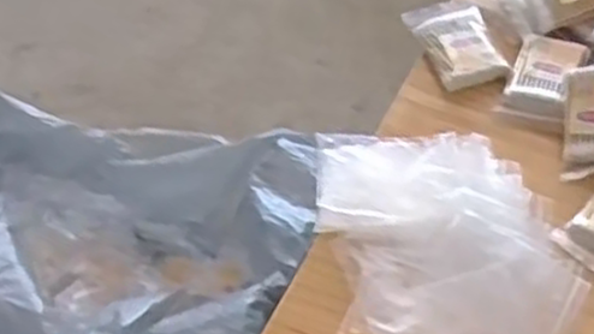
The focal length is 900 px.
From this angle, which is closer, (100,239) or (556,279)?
(556,279)

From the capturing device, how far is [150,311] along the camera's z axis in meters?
1.007

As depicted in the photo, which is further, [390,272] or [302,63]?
[302,63]

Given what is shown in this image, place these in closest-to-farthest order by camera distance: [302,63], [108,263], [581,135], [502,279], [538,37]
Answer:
[502,279], [581,135], [538,37], [108,263], [302,63]

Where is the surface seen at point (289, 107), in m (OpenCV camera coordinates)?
(-0.012, -0.097, 1.470)

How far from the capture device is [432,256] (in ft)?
1.846

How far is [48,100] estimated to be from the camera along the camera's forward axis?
1.473 metres

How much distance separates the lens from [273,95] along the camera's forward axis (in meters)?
1.476

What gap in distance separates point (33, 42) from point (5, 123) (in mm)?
378

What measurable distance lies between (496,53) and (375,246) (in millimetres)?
201

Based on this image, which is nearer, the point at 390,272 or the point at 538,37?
the point at 390,272

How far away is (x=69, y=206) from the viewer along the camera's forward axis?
126.6cm

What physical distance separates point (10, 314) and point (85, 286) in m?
0.239

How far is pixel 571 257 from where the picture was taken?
564 mm

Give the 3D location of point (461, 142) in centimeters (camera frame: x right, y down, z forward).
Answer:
(11.2, -1.7, 60.9)

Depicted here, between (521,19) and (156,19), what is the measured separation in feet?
3.198

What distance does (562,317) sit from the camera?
1.769 ft

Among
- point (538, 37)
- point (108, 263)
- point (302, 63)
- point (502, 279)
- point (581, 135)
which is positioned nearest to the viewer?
point (502, 279)

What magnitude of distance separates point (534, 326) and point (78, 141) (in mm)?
826

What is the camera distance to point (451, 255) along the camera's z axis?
55.8 cm

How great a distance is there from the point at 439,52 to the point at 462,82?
3.4 cm

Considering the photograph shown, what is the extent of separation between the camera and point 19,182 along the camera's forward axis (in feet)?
4.129

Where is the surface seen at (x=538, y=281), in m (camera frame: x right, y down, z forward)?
(0.150, 0.072, 0.551)
